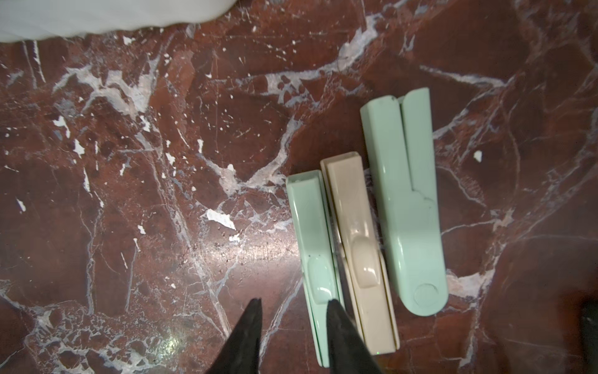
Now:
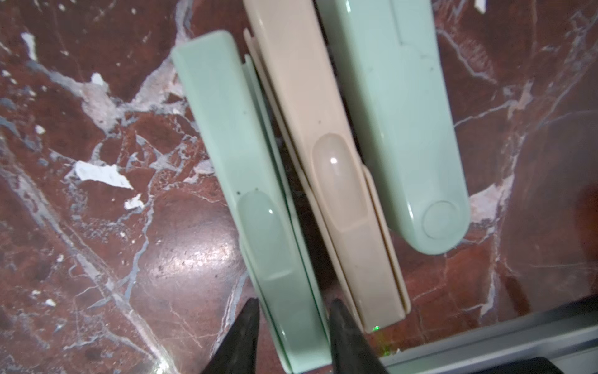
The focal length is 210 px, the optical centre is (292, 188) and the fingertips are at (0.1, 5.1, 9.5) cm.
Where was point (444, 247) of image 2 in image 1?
[428, 313]
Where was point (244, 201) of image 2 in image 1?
[311, 260]
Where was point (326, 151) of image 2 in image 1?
[359, 244]
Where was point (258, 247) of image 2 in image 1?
[313, 290]
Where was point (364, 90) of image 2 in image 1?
[387, 210]
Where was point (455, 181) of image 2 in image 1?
[438, 274]
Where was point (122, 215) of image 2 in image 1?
[226, 244]
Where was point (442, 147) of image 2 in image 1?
[431, 253]
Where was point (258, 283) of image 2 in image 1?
[309, 309]
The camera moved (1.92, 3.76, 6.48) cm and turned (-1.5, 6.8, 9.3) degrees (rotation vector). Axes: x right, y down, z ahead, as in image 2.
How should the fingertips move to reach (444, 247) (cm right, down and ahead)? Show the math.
Same point in image 1: (428, 313)
Lens distortion: small
With the camera's turn undone = (428, 313) rotated by (1.5, -6.8, -9.3) degrees = (410, 278)
Shift in x = 410 - 444 = -34 px
Pixels from centre = 410 - 292 = 118 px
Depth = (focal length * move right - pixels from centre * move ahead) / shift = (210 * 1.92 - 118 * 6.48) / (-34) = (403.2 - 764.64) / (-34) = -361.44 / (-34) = 10.6 cm
Right of the camera ~ 7.7 cm
Down from the camera ~ 2.8 cm
From the fingertips = (right, down, depth) - fingertips = (7.7, 2.8, 10.6) - (0.1, 5.1, 9.5) = (7.6, -2.3, 1.1) cm
Would the fingertips close on that exact spot? no
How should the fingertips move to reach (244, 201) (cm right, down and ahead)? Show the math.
Same point in image 1: (311, 260)
Lens distortion: small, but non-square pixels can throw off triangulation
Depth ~ 7.7 cm
Right of the camera = (x - centre x) * depth / focal length = (244 - 292) * 7.7 / 210 = -1.8 cm
Down from the camera = (y - centre y) * depth / focal length = (201 - 188) * 7.7 / 210 = 0.5 cm
From the fingertips = (right, down, depth) - fingertips = (-1.8, 0.5, 7.7) - (0.1, 5.1, 9.5) = (-1.9, -4.6, -1.8) cm
Would the fingertips close on that exact spot? no
